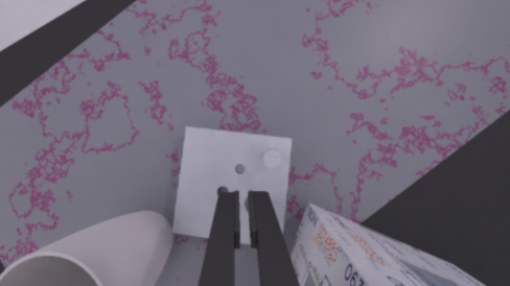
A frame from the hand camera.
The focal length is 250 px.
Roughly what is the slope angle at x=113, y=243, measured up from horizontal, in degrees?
88
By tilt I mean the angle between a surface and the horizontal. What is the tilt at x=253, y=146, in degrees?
0
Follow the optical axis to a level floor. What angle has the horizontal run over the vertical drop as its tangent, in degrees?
2
